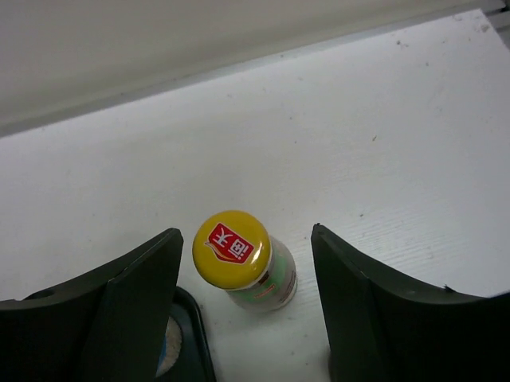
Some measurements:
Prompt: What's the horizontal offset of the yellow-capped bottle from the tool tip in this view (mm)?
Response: Left: 3mm

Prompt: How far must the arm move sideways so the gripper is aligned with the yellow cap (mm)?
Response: Left: 5mm

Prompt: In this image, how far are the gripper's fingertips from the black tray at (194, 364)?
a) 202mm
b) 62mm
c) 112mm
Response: a) 202mm

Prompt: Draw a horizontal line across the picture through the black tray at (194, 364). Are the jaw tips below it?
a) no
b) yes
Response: a) no

